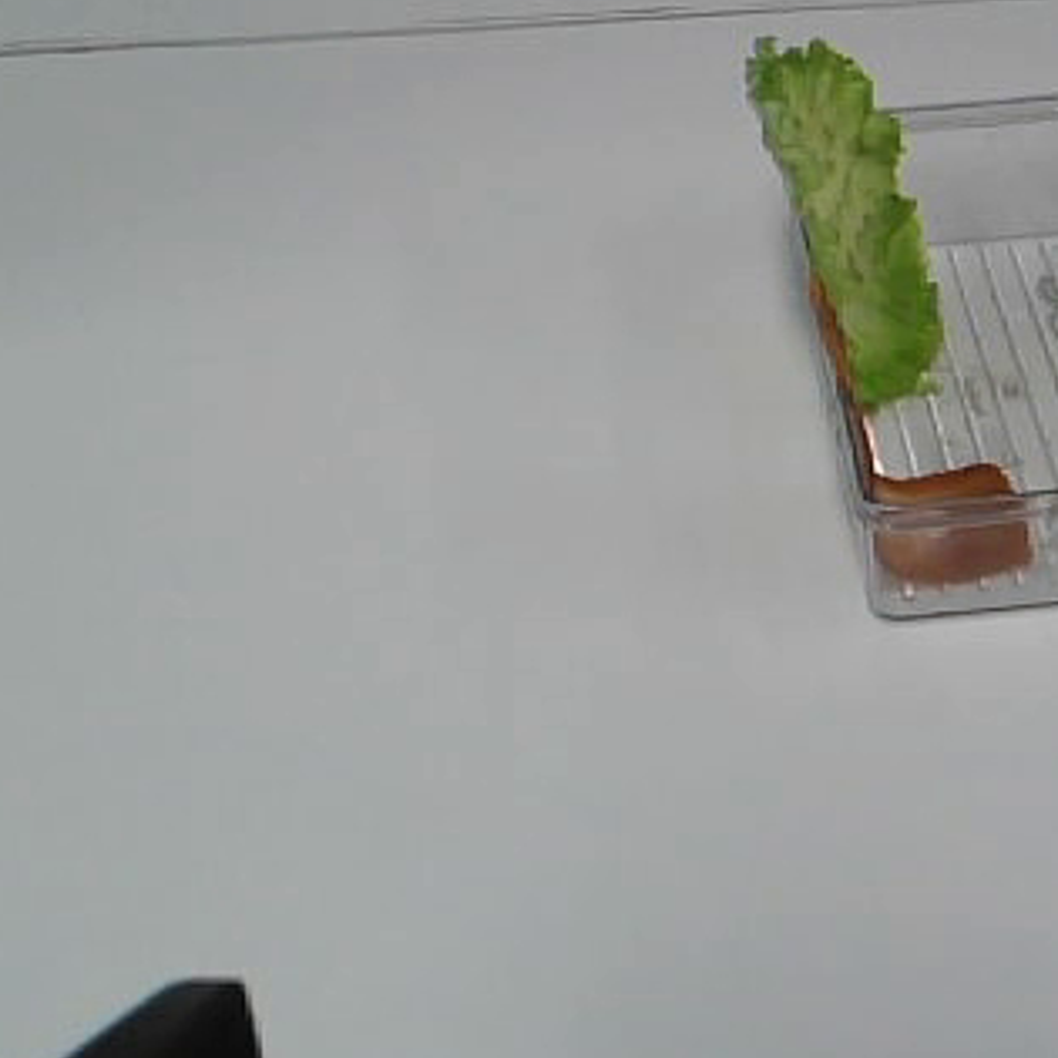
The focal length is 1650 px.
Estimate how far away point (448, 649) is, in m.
0.466
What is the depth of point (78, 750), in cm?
44.3
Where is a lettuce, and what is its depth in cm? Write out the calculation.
Location: (831, 139)
Edge pixels: (803, 49), (922, 392)
Span in pixels = sqrt((922 - 803)**2 + (392 - 49)**2) = 363 px
Physical span ~ 11.1 cm
Depth = focal length * physical span / span in pixels = 1650 * 11.1 / 363 = 50.5 cm
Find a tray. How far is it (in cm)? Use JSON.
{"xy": [1009, 179], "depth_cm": 57.5}
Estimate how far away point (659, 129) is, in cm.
63.5
